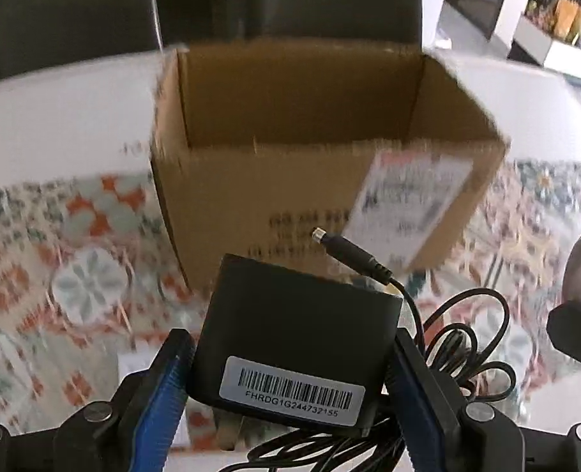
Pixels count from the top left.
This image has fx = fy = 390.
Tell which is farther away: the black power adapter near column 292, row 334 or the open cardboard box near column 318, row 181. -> open cardboard box
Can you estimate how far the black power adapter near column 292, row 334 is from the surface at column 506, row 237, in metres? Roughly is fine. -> 0.38
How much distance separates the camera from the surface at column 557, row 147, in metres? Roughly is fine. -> 0.51
